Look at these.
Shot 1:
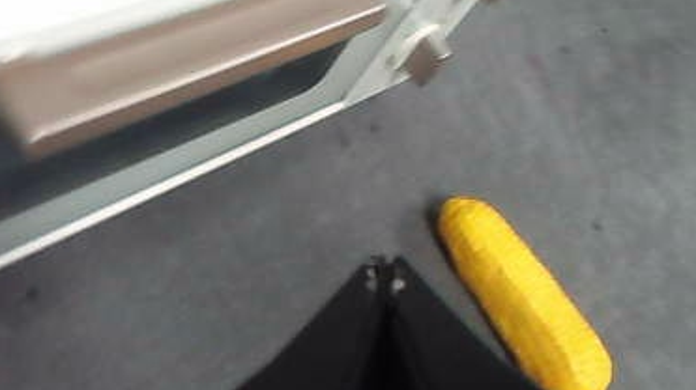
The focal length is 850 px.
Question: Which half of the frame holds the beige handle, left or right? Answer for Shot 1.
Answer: left

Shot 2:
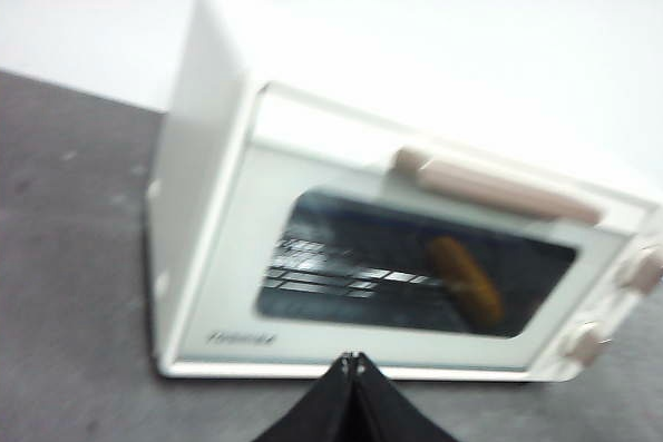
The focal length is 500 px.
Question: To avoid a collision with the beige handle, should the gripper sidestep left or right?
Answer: left

